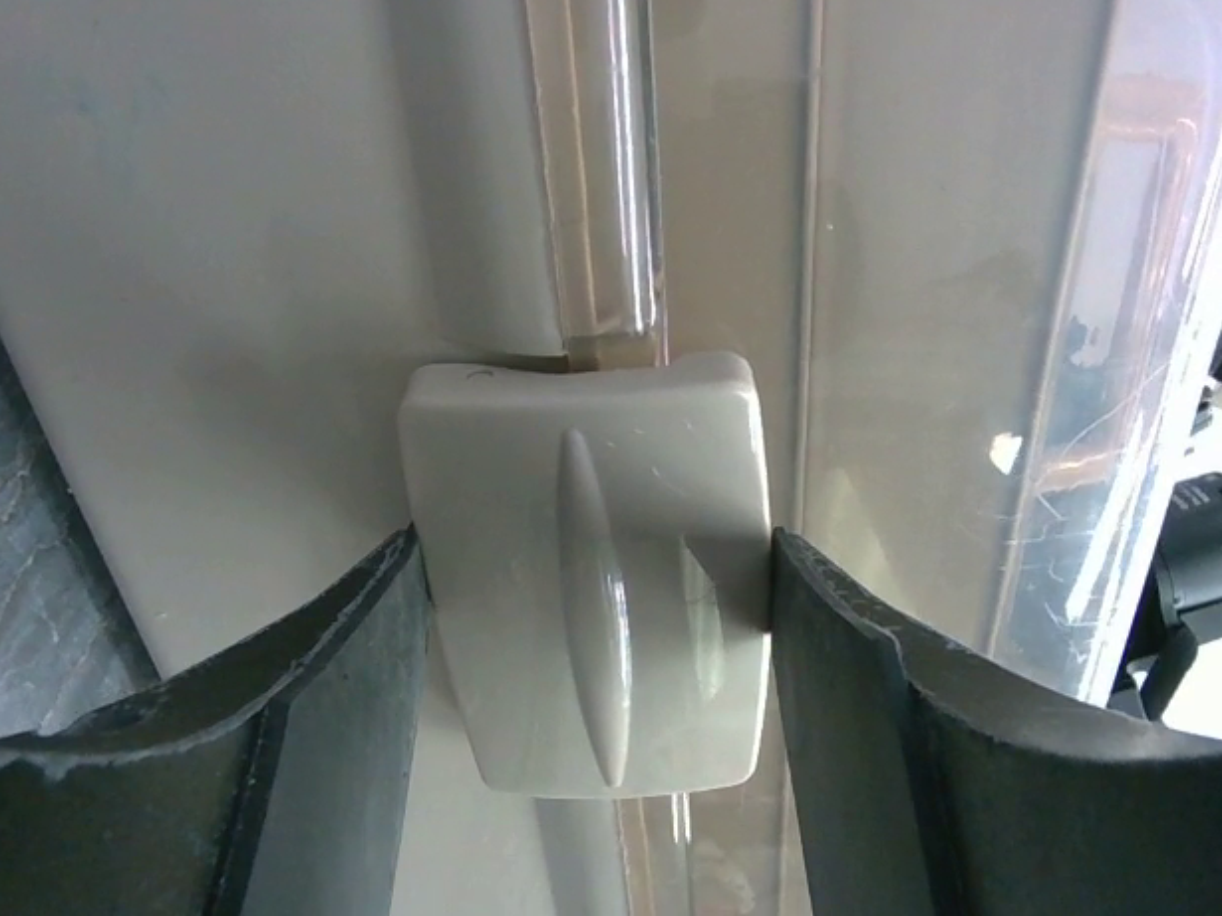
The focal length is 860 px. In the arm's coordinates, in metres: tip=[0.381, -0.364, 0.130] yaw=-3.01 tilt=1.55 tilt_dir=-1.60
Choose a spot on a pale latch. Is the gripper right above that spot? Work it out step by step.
Pale latch: pixel (614, 603)
Spot straight below the gripper: (3, 585)
Gap right in the image: about -0.001 m
Gap up in the image: about -0.010 m
Image right, in the arm's axes = (cos(yaw), sin(yaw)) = (cos(-3.01), sin(-3.01)) = (-0.991, -0.131)
Image up, in the arm's axes = (-sin(yaw), cos(yaw)) = (0.131, -0.991)
Move = gap right * image right + gap up * image up = -0.001 * (-0.991, -0.131) + (-0.010) * (0.131, -0.991) = (0.000, 0.010) m
Target = tip + move = (0.381, -0.364) + (0.000, 0.010) = (0.381, -0.354) m
Length of the move = sqrt(0.000^2 + 0.010^2) = 0.010 m
Lined up (within 0.02 m)? 0.010 < 0.02, so yes
